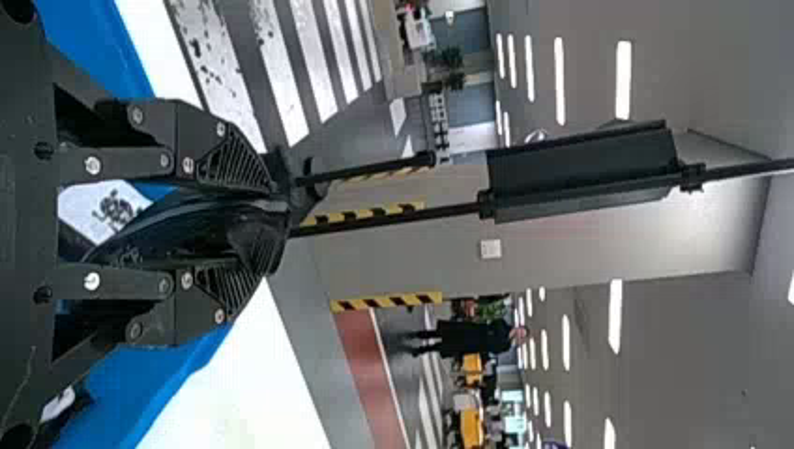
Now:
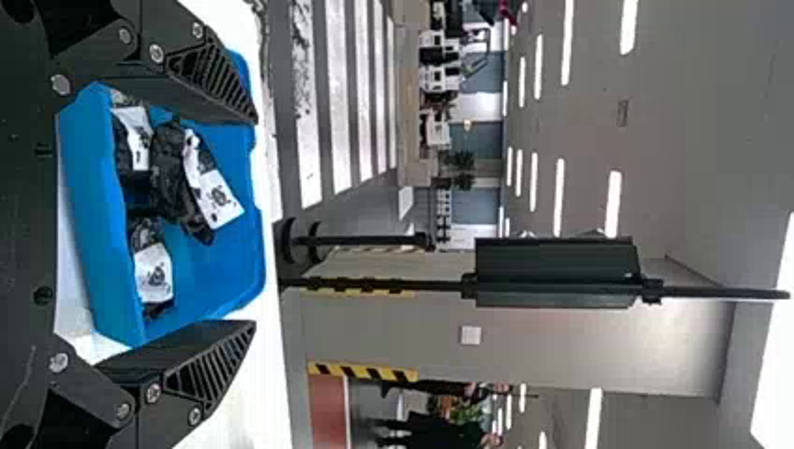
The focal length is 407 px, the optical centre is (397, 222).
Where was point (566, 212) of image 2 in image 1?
[569, 95]
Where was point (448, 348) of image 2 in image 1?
[469, 266]
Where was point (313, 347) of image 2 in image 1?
[332, 287]
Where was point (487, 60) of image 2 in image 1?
out of view
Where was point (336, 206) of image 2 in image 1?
[326, 136]
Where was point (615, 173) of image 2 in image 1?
[623, 43]
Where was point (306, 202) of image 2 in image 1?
[292, 139]
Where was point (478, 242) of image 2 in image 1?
[489, 153]
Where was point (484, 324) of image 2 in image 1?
[503, 236]
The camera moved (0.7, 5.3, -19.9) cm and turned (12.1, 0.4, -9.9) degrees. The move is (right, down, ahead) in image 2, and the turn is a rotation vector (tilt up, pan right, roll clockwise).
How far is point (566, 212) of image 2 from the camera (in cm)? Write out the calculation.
Match in image 1: (569, 95)
Lens distortion: small
Without the rotation = (569, 95) rotated by (-12.1, -0.4, 9.9) degrees = (571, 214)
Shift in x = 571 - 566 = 5 px, too small to triangulate
Depth by eye: about 608.2 cm
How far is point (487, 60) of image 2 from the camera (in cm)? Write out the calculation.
Match in image 1: out of view, so can't triangulate
Depth by eye: about 1056.7 cm
